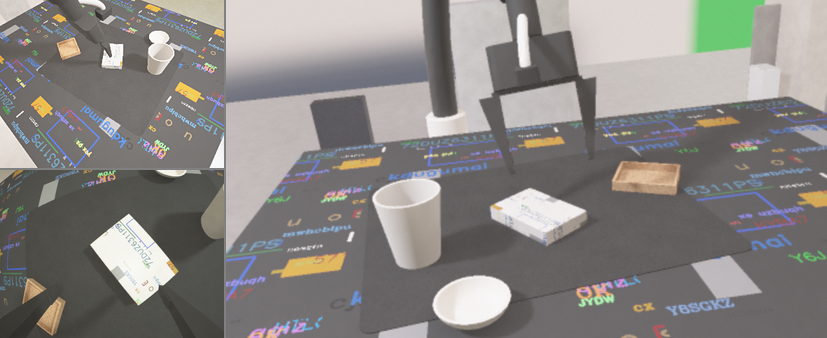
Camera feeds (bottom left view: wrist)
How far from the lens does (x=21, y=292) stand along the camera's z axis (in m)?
0.220

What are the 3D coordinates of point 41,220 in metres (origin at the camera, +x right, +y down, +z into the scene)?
(-0.159, -0.077, 0.233)

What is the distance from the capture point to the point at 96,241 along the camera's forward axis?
0.181 meters

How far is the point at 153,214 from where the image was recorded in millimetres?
193

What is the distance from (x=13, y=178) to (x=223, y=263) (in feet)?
2.373

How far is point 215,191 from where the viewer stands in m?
0.177

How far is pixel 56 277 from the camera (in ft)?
0.677

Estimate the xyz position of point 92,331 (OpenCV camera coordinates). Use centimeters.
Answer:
(-3.6, 13.8, 18.1)

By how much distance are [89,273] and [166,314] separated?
5.80 inches

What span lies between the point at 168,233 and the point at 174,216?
38 mm

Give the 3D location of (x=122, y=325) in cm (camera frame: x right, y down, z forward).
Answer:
(1.7, 12.0, 17.5)

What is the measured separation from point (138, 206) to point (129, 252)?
0.090 m

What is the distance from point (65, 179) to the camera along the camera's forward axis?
243 mm

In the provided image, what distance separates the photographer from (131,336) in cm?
16.9

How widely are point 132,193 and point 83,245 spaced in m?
0.133

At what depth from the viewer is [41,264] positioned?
0.709 feet

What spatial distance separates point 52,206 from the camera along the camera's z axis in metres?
0.233

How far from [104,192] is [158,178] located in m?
0.118
